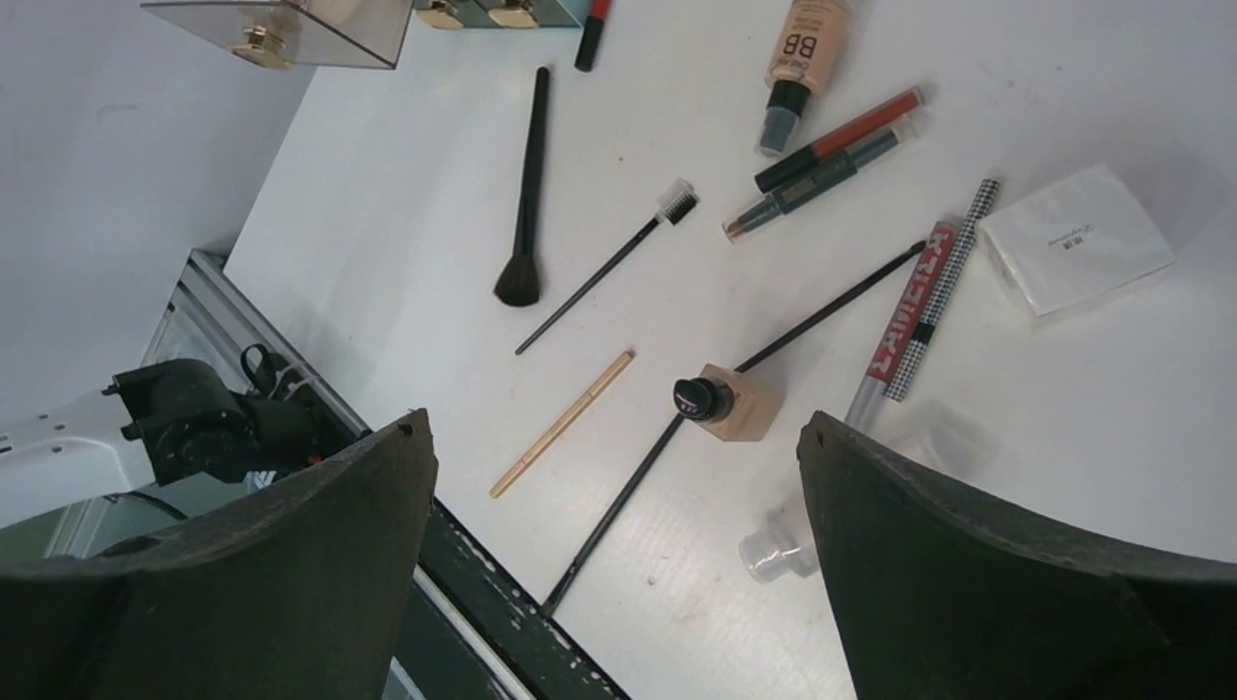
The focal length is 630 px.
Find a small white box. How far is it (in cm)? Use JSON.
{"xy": [1075, 244], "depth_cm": 27.5}
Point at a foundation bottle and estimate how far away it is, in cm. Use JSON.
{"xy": [817, 28], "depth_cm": 36.0}
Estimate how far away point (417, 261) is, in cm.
54.0
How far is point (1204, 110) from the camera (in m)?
0.297
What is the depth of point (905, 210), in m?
0.356
